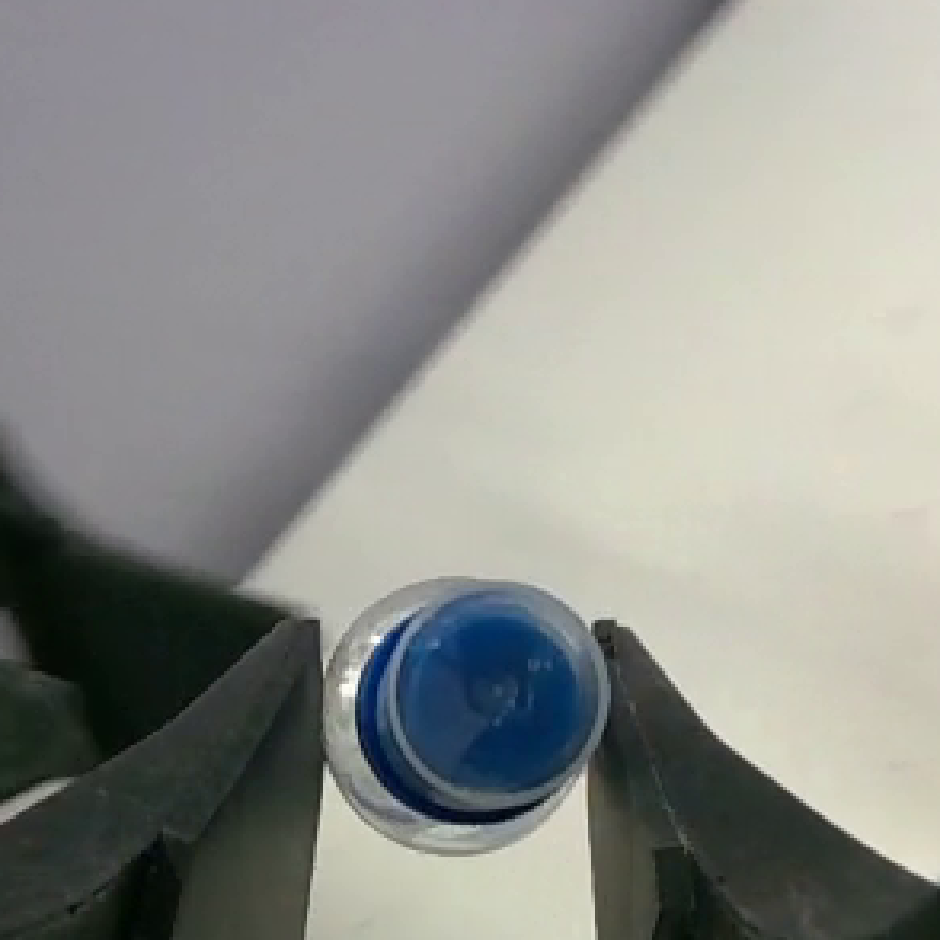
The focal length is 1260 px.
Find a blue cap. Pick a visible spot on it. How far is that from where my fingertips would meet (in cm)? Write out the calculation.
Where the fingertips would meet: at (455, 658), depth ≈ 14.9 cm
Blue cap: at (487, 695), depth ≈ 13.0 cm
Forward = object depth − fingertip depth = 13.0 − 14.9 = -1.9 cm
Right of the fingertips ≈ 0.4 cm
Down from the fingertips ≈ 0.1 cm
Straight-line distance = √(forward² + right² + down²) = √((-1.9)² + 0.4² + 0.1²) = 1.9 cm
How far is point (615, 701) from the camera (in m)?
0.118
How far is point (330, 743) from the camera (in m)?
0.138
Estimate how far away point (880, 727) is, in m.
0.473
